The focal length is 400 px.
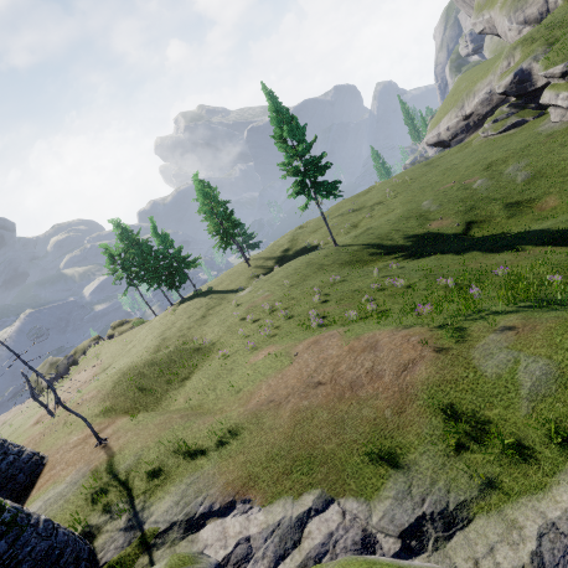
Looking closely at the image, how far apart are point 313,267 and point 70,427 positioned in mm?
21452

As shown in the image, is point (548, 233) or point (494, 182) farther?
point (494, 182)

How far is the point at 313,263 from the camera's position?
3518cm

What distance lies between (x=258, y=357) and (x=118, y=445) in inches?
305

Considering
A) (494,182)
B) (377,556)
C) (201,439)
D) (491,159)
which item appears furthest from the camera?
(491,159)

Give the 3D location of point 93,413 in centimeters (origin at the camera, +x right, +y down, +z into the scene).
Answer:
(-1094, 745, 2218)

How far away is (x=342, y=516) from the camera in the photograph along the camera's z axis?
34.3ft

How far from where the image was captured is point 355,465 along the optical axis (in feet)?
37.8

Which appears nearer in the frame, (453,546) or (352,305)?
(453,546)

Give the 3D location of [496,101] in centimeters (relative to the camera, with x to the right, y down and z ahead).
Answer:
(2603, -2244, 5036)

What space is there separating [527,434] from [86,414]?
71.5 feet

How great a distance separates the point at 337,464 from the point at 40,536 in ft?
28.7

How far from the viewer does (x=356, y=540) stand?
983 cm

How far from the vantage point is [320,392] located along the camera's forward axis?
14.7 m

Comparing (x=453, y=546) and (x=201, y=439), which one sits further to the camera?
(x=201, y=439)

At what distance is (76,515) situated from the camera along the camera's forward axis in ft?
45.4

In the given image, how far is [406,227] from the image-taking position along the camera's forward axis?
3572 cm

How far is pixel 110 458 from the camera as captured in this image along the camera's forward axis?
16.4 metres

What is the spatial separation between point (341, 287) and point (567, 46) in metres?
32.0

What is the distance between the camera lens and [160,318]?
42.6 metres

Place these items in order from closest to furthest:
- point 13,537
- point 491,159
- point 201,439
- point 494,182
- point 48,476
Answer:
1. point 13,537
2. point 201,439
3. point 48,476
4. point 494,182
5. point 491,159

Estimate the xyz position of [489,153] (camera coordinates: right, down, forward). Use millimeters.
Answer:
(20729, -13234, 41452)

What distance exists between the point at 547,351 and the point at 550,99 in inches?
1457
